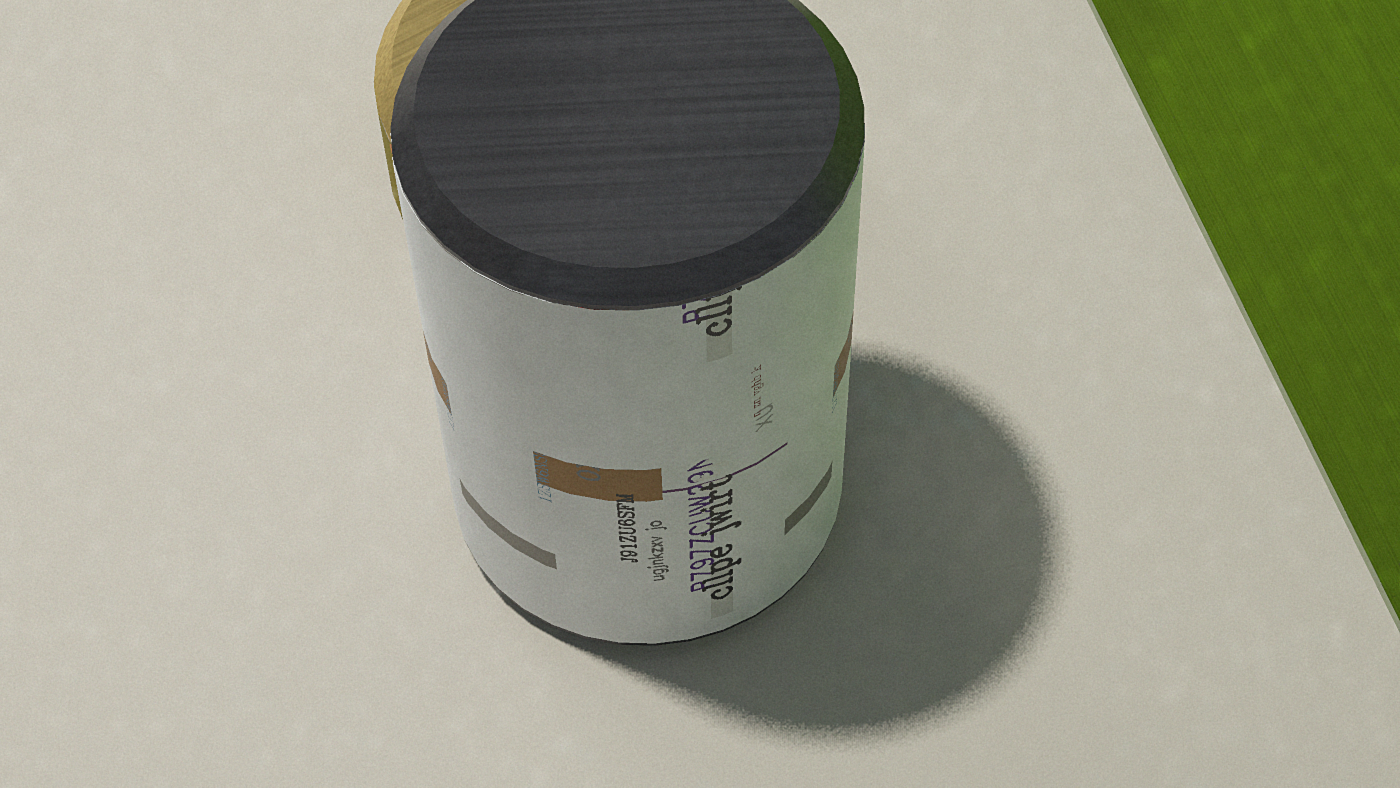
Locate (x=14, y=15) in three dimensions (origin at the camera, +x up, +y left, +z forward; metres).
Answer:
(0.084, 0.153, 0.536)

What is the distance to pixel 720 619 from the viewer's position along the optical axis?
0.43 metres

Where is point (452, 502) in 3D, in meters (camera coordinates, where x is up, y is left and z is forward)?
(-0.021, 0.047, 0.460)

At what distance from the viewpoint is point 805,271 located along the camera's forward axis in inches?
14.42

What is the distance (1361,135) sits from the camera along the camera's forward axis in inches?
47.33

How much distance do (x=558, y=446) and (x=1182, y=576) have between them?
0.13 m

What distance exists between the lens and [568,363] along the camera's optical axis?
36.7cm

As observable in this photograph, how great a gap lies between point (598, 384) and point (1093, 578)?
12.4 cm

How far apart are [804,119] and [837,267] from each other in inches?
0.97

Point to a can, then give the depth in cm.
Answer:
(636,298), 35.3 cm

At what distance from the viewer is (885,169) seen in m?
0.51

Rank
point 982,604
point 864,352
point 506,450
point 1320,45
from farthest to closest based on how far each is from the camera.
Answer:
1. point 1320,45
2. point 864,352
3. point 982,604
4. point 506,450

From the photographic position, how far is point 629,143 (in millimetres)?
366

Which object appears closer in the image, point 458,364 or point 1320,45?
point 458,364

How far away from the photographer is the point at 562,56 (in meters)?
0.38

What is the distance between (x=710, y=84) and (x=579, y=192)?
0.096 feet

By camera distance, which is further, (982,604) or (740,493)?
(982,604)

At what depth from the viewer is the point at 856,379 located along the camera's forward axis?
0.48 m
